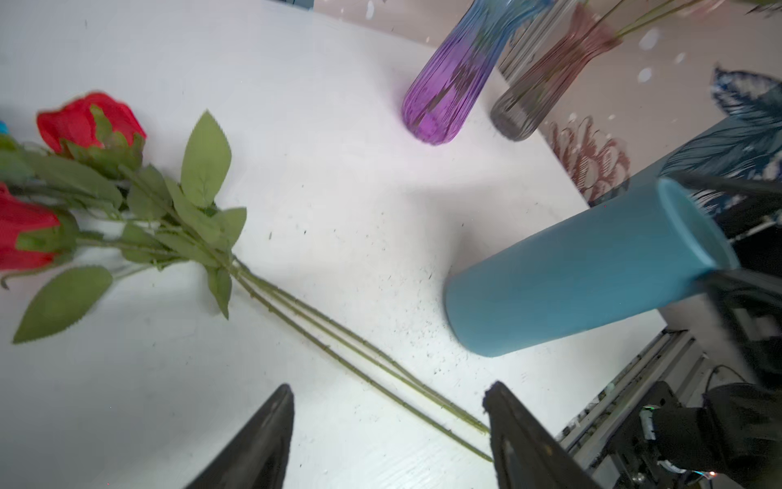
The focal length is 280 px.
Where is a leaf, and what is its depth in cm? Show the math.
Position in the image: (207, 150)
Edge pixels: (191, 202), (219, 126)
Size in the image = √((219 − 191)² + (202 − 126)²) = 81 px
True size ≈ 6.3 cm
Depth = focal length × true size ÷ size in the image = 280 × 6.3 ÷ 81 = 21.8 cm
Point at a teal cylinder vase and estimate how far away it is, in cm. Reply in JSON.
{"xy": [620, 260], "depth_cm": 18.3}
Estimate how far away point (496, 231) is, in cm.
44.1
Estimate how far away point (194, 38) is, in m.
0.359
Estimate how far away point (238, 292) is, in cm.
24.6
